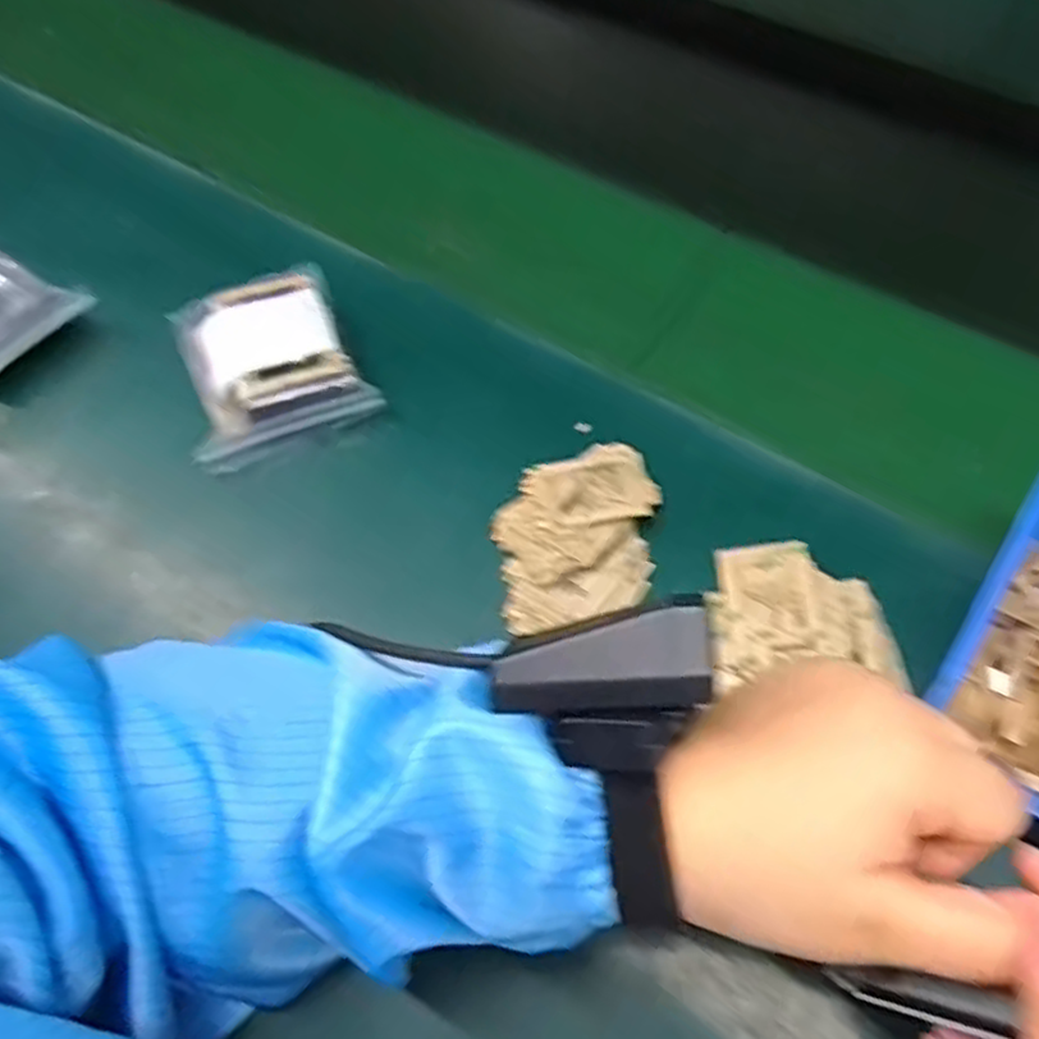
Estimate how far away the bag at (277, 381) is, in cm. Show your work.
Opposite edges: (195, 459), (377, 387)
True span ≈ 10.3 cm
Span in the image = √((377 - 195)² + (459 - 387)²) = 196 px
Focal length ≈ 840 px
Distance from the camera = focal length · true span / span in the image = 840 · 10.3 / 196 = 44.1 cm
